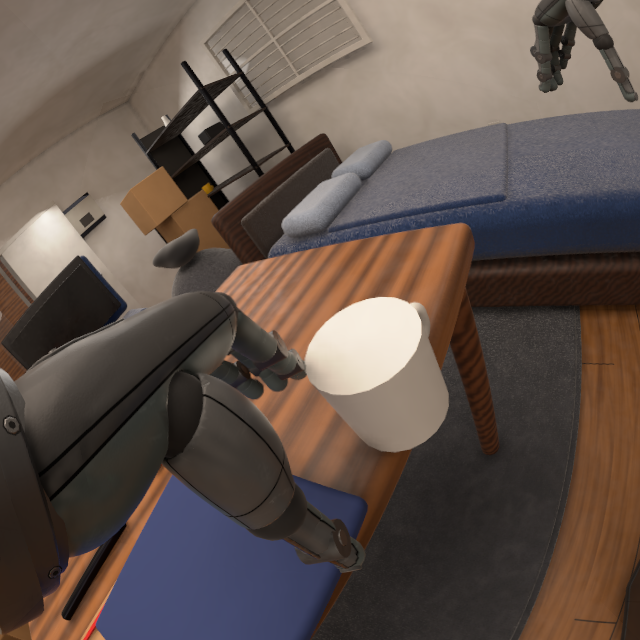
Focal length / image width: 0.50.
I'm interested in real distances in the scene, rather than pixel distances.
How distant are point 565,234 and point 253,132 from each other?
300.7 centimetres

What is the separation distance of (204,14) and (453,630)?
416.3 centimetres

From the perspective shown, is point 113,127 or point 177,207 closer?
point 177,207

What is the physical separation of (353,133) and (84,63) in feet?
8.390

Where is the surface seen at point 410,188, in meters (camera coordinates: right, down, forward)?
(0.418, -0.608, 1.358)

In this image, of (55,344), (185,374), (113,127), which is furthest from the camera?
(113,127)

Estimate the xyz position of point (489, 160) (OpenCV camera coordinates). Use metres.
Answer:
(0.764, -0.719, 1.183)

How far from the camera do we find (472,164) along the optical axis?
1.234 meters

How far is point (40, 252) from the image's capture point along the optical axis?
249.0cm

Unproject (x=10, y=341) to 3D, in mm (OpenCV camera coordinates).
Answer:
(-2163, 150, 1495)

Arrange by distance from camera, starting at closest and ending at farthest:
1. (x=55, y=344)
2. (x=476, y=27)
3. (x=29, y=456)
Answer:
(x=29, y=456), (x=476, y=27), (x=55, y=344)

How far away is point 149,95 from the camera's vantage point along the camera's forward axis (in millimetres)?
2915

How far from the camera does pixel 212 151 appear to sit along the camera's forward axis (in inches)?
129.54

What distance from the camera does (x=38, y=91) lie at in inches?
55.59

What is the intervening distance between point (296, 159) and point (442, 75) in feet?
4.119

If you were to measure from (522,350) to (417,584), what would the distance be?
864 mm

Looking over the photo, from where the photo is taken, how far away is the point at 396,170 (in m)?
1.654

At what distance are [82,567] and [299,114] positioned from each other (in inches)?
123.83

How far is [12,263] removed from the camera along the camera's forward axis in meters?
2.243

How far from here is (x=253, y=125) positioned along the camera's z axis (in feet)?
9.134

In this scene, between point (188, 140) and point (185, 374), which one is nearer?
point (185, 374)

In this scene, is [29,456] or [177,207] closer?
[29,456]

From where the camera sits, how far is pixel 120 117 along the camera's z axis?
307.6 centimetres
